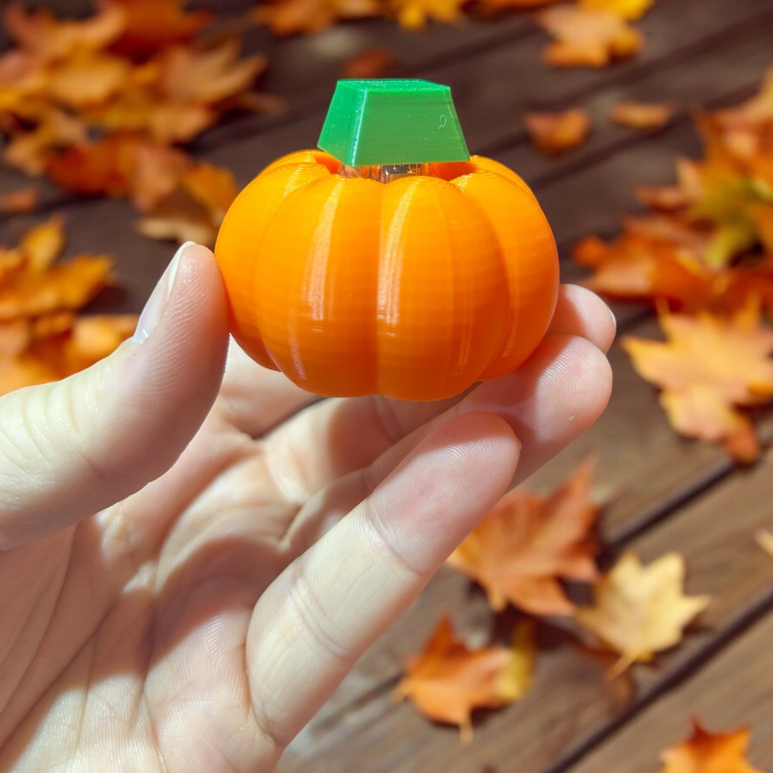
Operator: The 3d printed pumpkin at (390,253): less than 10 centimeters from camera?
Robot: no
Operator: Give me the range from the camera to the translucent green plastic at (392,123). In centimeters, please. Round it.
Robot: 17 centimeters
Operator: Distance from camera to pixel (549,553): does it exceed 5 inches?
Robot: yes
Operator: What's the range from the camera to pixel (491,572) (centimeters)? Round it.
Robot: 23 centimeters
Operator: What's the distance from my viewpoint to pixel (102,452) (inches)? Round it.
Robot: 7 inches
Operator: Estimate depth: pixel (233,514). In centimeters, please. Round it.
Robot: 21 centimeters
